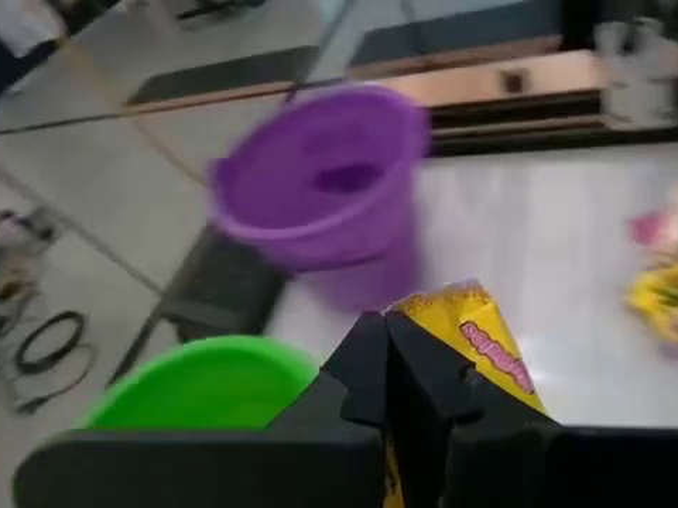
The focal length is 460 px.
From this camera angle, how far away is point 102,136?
327.8 centimetres

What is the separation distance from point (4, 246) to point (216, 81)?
1.632m

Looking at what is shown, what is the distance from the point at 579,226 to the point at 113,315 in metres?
1.972

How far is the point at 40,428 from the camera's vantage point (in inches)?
65.39

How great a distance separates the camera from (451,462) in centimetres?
6.1

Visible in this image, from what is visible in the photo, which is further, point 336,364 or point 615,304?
point 615,304

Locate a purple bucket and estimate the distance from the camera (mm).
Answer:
(319,191), 433 mm

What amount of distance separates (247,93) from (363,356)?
9.645 feet

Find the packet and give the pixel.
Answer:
[469,352]

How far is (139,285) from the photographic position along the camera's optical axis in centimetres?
201.7

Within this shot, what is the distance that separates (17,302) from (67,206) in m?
0.715

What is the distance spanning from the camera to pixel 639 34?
0.461 metres

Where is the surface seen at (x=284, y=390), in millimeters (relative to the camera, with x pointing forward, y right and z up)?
(239, -28, -71)

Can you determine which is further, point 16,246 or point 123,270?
point 16,246

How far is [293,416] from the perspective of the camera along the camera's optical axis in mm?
60

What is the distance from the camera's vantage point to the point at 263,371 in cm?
24.1

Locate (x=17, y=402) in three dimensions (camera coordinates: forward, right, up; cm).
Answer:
(179.3, -126.4, -58.7)

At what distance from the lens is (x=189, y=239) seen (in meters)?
2.089

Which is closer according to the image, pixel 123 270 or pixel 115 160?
pixel 123 270
